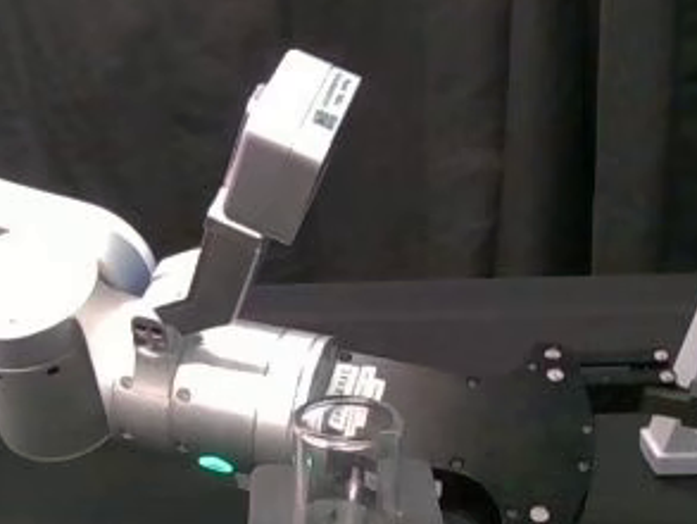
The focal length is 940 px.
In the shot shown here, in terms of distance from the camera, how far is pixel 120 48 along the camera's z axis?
47.67 inches

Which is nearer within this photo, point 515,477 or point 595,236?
point 515,477

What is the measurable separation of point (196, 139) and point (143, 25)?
0.548 ft

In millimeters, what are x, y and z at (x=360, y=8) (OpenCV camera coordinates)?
(14, -313, 1137)

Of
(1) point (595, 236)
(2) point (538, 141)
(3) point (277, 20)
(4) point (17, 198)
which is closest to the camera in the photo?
(4) point (17, 198)

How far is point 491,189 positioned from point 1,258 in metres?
0.812

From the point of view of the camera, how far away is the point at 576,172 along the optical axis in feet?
3.200

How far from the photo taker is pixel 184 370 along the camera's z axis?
1.145 feet

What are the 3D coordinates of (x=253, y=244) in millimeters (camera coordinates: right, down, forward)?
(-29, -6, 284)

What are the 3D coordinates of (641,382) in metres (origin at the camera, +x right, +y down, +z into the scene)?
(0.108, 0.044, 0.360)

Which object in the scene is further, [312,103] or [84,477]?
[84,477]

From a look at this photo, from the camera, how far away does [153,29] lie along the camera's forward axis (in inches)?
46.98

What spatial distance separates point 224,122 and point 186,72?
83 mm

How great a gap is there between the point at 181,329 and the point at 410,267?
94.3 centimetres

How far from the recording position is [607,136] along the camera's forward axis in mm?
847

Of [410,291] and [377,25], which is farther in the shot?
[377,25]

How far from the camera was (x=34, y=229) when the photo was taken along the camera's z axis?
0.381m

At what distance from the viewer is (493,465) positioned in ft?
1.080

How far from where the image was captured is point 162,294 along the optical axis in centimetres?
32.8

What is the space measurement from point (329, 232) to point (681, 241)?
52.2 centimetres

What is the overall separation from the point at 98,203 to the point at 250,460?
1.025 meters

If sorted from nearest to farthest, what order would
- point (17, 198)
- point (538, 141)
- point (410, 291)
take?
1. point (17, 198)
2. point (410, 291)
3. point (538, 141)

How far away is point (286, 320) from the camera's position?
68.5 cm
